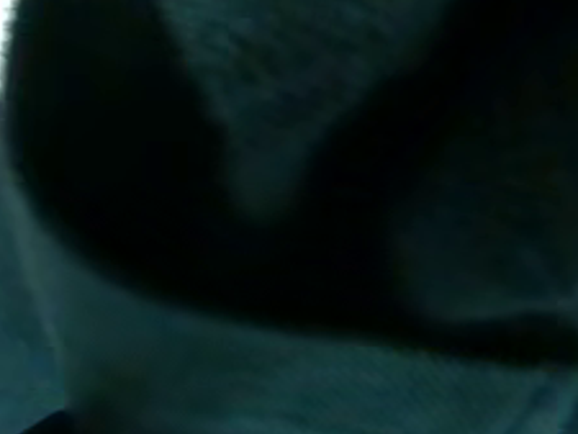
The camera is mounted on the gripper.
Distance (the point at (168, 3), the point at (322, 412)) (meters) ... 0.057
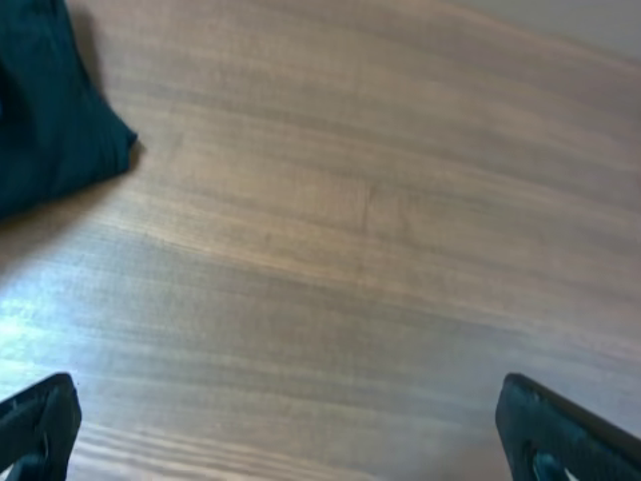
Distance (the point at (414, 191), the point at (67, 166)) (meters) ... 0.274
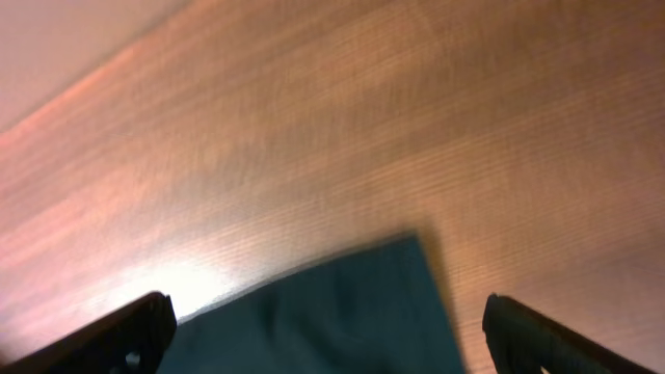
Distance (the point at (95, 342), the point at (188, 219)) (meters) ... 0.206
